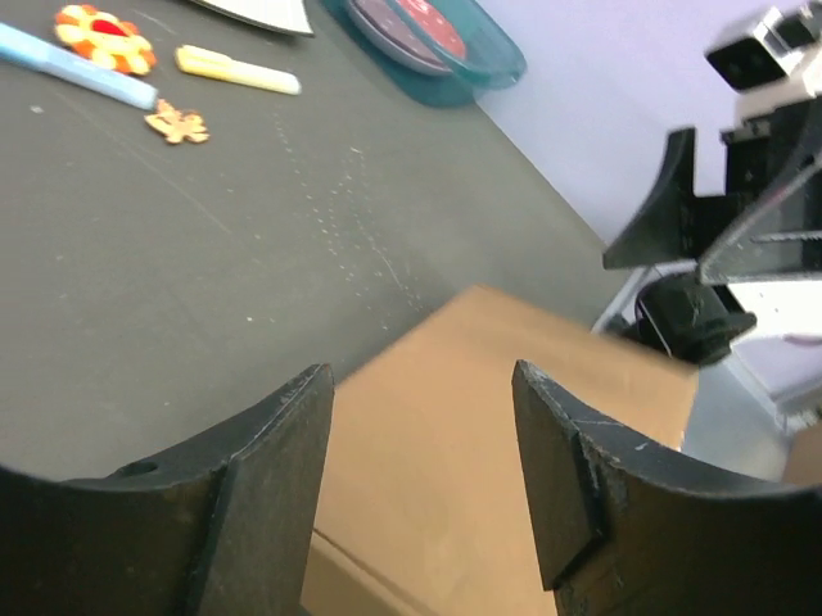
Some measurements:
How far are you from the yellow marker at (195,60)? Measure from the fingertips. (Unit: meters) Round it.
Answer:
Approximately 0.44 m.
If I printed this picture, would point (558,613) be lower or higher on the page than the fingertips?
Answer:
Lower.
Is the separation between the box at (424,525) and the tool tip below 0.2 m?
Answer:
Yes.
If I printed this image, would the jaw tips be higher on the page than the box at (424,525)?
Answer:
Yes.
